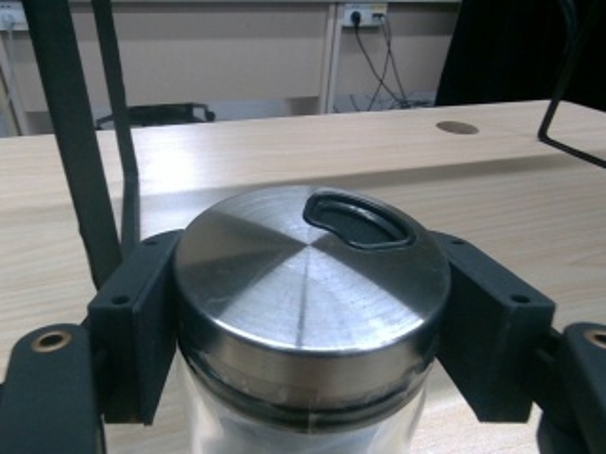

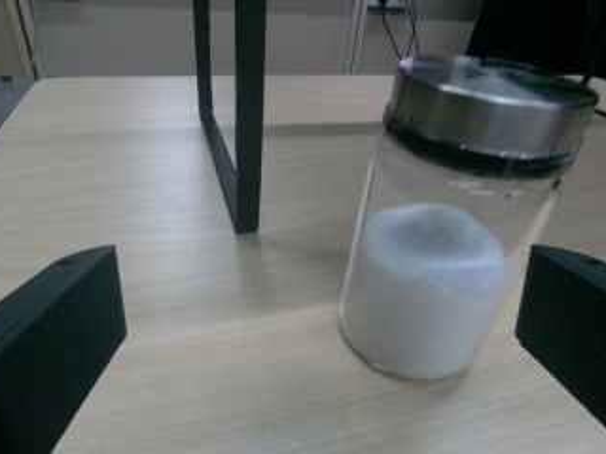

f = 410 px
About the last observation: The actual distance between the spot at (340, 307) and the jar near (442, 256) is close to 0.06 metres.
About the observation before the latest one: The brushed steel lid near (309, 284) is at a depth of 0.08 metres.
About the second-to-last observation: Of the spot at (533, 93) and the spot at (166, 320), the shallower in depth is the spot at (166, 320).
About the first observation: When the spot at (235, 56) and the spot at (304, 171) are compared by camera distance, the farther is the spot at (235, 56).
